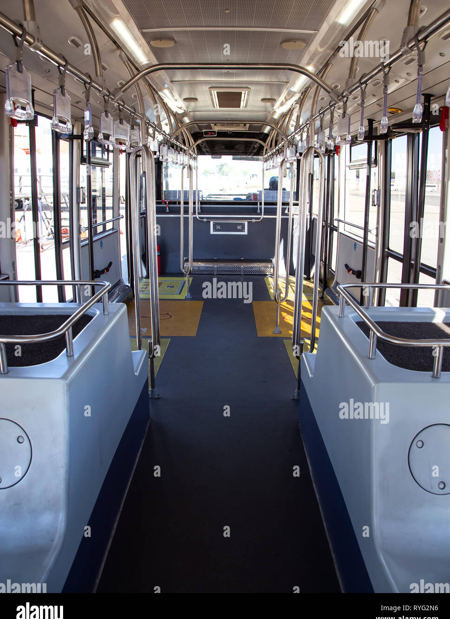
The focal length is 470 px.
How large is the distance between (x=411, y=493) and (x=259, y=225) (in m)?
8.04

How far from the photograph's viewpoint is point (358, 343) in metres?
2.29

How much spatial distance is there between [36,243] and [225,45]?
8.19 feet

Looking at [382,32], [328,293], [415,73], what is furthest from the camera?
[328,293]

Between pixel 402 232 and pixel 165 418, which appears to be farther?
pixel 402 232

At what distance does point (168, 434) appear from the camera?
3416mm

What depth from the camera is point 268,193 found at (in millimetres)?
10841

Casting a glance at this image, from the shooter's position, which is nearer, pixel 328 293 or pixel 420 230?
pixel 420 230

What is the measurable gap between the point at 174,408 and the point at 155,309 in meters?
0.83

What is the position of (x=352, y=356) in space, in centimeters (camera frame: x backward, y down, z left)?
(-219, 22, -60)

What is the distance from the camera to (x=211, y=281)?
8747mm

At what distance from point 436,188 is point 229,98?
3335mm

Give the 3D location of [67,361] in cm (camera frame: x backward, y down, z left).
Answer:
(-203, 23, 68)

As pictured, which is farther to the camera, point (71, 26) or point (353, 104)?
point (353, 104)

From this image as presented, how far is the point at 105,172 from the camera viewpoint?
699 cm

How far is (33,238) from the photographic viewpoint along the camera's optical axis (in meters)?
4.52

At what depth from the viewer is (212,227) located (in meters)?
9.47

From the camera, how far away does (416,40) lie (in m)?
2.37

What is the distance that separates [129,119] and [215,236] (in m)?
3.52

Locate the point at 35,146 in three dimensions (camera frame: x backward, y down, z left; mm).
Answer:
(-4441, -1540, 1793)

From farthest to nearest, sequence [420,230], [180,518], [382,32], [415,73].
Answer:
[420,230] → [415,73] → [382,32] → [180,518]

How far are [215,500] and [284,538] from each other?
0.48 m

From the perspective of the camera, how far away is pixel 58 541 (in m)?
1.74
